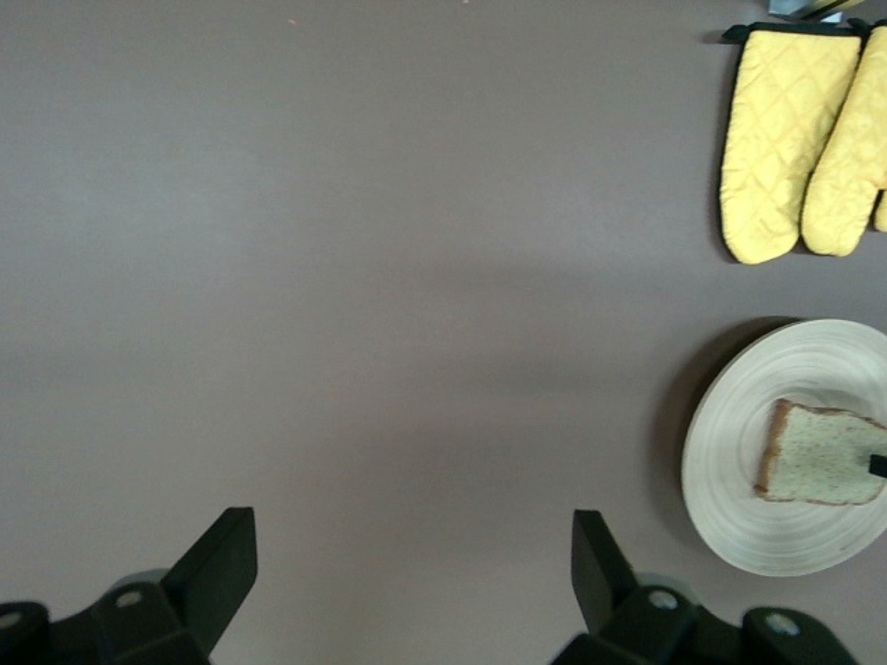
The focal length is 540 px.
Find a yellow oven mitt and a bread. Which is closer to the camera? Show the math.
Yellow oven mitt: pixel (796, 68), depth ≈ 52.9 cm
Bread: pixel (814, 463), depth ≈ 59.7 cm
Compare the depths: 52.9 < 59.7
Closer to the camera: yellow oven mitt
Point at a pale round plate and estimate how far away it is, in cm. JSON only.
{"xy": [818, 363], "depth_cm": 58.8}
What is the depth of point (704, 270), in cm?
57.5
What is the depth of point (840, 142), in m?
0.53
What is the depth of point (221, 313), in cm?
49.7
